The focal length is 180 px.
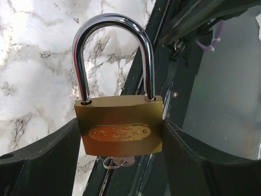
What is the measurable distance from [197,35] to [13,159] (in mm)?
416

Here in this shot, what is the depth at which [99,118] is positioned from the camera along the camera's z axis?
0.134 m

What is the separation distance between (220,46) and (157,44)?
21.8cm

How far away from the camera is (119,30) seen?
0.961ft

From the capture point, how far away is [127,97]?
13.8cm

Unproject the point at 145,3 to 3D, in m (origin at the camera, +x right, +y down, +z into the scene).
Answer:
(0.027, -0.172, 0.326)

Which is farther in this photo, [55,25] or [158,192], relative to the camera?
[158,192]

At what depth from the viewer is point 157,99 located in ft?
0.436

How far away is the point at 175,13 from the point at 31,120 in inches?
12.97

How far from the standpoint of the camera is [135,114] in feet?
0.430

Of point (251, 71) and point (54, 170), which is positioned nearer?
point (54, 170)

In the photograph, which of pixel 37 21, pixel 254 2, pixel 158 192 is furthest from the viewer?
pixel 158 192

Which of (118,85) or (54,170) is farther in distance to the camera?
(118,85)

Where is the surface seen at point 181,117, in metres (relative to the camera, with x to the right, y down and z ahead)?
(0.105, 0.041, 0.367)

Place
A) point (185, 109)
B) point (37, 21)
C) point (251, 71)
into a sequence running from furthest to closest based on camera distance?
1. point (251, 71)
2. point (185, 109)
3. point (37, 21)

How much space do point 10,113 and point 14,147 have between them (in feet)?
0.135

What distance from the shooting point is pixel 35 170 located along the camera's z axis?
2.82 inches

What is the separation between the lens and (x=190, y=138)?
9.8cm

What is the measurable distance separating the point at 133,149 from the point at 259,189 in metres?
0.110

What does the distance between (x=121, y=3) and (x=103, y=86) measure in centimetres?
14.4

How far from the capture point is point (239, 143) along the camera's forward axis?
1.652 feet

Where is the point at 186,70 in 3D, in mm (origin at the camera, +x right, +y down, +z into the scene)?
(120, -59, 381)

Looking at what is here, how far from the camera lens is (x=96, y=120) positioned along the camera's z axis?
135mm
